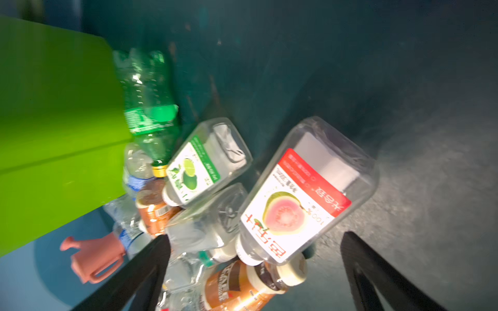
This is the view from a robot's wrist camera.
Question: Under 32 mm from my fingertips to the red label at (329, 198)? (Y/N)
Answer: N

